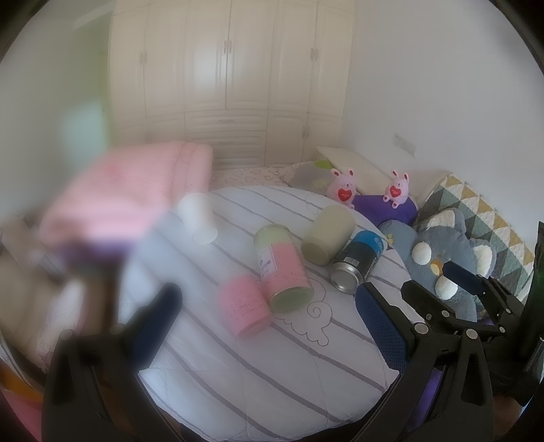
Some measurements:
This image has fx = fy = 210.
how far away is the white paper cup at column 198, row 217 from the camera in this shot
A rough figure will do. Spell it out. thirty-seven centimetres
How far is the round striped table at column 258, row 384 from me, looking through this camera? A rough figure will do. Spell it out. twenty centimetres
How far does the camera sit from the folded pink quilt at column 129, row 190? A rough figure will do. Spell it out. eighty-four centimetres
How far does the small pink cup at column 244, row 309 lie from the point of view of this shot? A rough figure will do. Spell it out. twenty-three centimetres
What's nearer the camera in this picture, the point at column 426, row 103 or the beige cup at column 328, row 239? the beige cup at column 328, row 239
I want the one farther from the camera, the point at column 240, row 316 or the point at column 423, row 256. the point at column 423, row 256
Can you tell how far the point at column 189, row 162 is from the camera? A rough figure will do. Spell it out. one hundred twenty-three centimetres
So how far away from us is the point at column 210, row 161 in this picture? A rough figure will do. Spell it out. one hundred thirty-six centimetres
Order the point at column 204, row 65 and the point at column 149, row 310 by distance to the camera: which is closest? the point at column 149, row 310
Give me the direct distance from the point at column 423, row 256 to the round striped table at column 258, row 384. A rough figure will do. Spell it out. seventy-six centimetres
